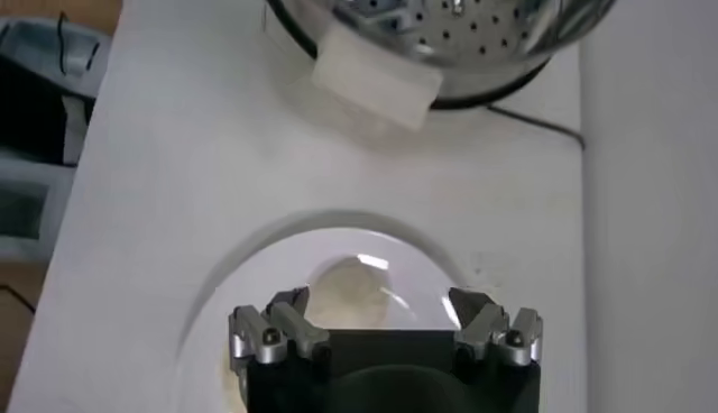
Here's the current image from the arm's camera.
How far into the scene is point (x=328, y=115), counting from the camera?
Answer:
Depth: 43.9 centimeters.
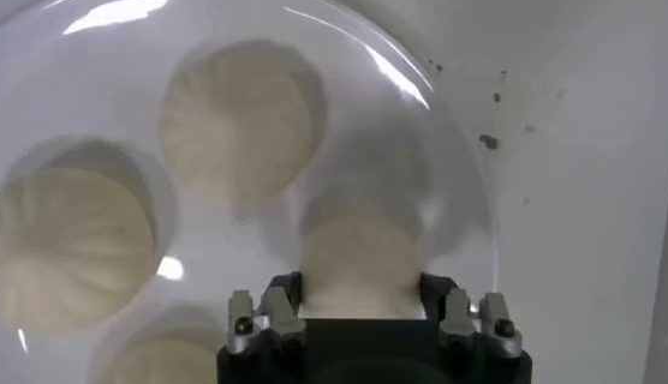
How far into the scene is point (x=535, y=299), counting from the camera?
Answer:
Depth: 26.9 centimeters.
